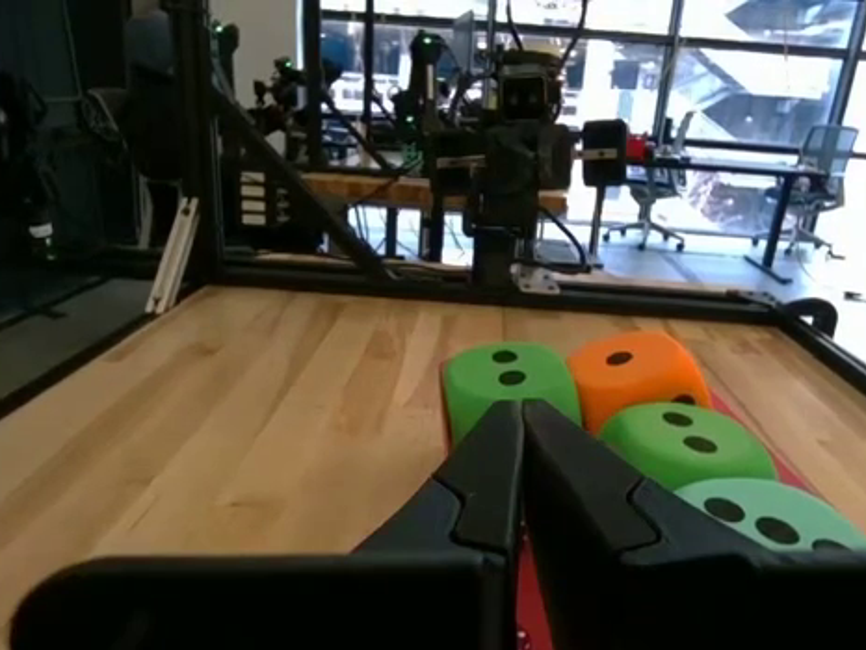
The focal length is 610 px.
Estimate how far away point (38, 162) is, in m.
0.75
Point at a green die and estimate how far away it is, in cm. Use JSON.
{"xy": [497, 372], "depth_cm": 36.9}
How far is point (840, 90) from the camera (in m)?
4.31
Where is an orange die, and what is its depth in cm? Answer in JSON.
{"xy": [632, 370], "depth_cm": 35.4}
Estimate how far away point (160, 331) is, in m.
0.61
